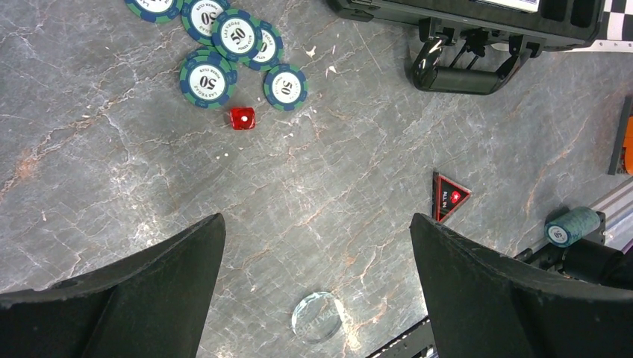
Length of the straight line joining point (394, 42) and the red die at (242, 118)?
174mm

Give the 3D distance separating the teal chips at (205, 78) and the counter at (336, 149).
134mm

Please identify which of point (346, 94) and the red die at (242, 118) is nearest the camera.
the red die at (242, 118)

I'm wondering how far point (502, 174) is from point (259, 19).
358mm

